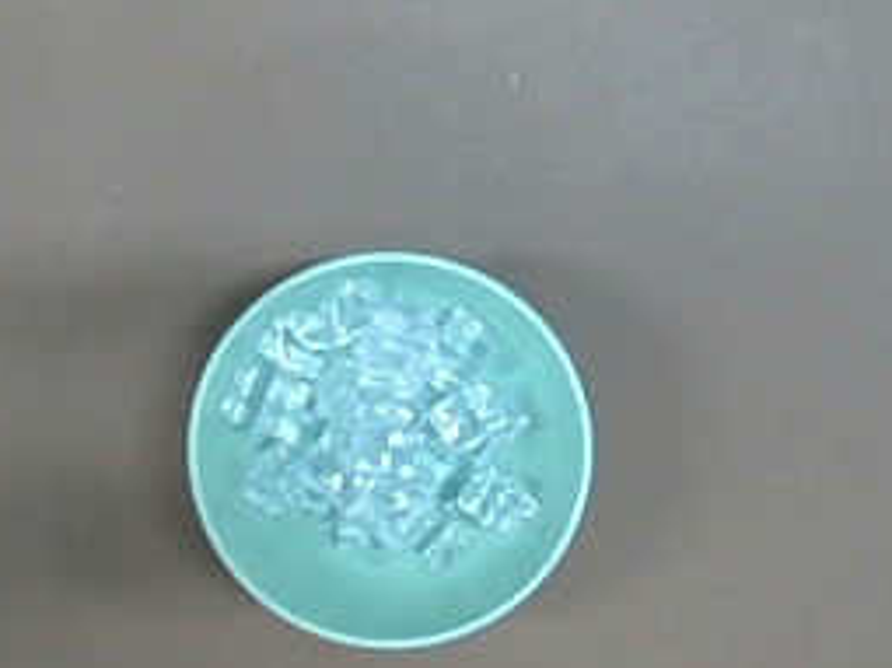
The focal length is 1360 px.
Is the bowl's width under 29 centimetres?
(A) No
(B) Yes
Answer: (B)
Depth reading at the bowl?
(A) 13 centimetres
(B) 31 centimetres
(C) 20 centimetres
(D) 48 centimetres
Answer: (D)
